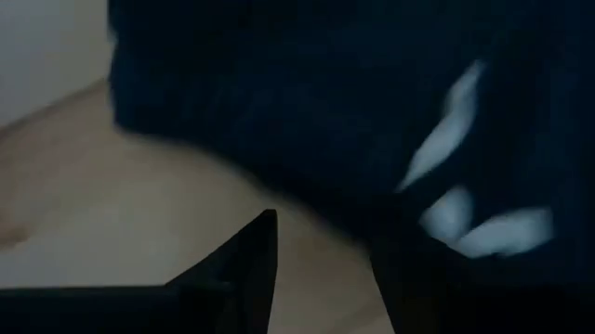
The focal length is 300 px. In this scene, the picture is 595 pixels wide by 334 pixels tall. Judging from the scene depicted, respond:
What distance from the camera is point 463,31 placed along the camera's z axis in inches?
5.06

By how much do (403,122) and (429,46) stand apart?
1.35 inches

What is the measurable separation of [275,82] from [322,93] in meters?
0.020

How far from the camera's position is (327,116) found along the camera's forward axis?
12.7cm

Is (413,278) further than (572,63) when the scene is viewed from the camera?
No

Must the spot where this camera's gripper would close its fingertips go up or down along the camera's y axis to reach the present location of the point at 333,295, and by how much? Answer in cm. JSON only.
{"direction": "down", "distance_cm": 3.6}

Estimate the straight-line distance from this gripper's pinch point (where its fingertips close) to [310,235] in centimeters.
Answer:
2.3

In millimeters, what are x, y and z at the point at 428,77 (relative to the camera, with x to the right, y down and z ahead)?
(55, -40, 129)

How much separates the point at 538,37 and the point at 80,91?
19.9cm

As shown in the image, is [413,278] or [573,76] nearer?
[413,278]

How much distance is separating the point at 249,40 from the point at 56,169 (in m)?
0.099

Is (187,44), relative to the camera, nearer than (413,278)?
No

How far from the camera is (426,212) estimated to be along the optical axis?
0.428 feet

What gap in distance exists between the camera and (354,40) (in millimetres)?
127

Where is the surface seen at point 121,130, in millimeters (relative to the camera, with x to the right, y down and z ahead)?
(-76, -17, 127)

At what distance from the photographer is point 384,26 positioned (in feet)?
0.418

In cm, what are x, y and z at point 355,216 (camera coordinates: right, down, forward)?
(2.4, 2.0, 13.0)

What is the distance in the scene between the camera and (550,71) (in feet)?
0.431

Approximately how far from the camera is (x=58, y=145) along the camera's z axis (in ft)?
0.414

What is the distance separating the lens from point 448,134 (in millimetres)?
130

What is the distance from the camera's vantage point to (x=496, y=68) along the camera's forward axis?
13.0 centimetres

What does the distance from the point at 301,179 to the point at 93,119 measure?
0.302 feet

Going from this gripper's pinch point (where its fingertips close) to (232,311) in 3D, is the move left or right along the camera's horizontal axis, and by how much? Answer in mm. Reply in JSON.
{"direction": "left", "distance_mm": 22}

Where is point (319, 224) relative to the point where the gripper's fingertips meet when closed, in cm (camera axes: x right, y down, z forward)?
(-0.2, 0.5, 2.1)

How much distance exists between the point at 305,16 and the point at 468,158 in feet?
0.306
